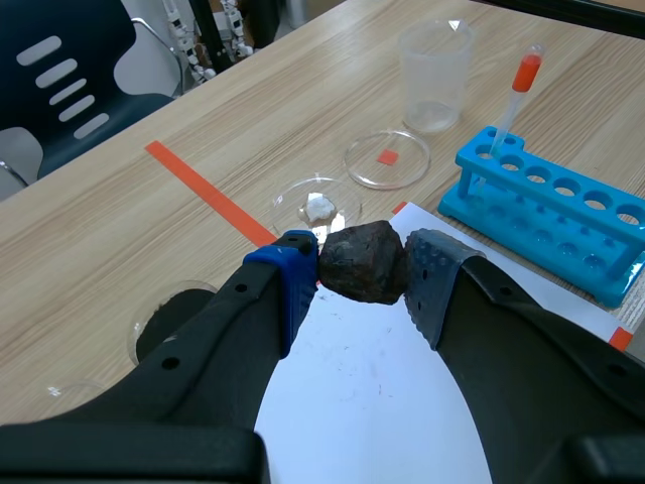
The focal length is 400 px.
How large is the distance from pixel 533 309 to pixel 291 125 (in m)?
0.451

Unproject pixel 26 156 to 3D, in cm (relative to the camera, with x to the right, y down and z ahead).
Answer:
(-78.4, -24.3, 102.6)

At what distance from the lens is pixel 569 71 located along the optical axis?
1.617 ft

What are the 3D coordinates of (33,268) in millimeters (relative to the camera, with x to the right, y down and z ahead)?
(-306, 20, 411)

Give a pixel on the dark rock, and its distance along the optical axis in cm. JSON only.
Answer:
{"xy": [365, 258], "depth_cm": 13.5}

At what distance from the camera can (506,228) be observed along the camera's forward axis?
34.4 cm

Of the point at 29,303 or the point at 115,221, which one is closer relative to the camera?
the point at 29,303

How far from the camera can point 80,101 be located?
3.495ft

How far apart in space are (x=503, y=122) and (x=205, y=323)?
11.21 inches

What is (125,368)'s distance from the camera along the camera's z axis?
0.328m

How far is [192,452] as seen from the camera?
50mm

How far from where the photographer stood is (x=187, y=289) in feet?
1.195

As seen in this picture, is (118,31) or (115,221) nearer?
(115,221)

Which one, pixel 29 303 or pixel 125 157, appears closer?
pixel 29 303

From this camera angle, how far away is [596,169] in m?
0.391

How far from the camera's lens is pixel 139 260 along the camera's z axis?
0.398 meters

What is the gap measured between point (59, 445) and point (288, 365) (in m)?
0.267

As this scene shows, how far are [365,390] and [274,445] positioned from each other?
2.93 inches
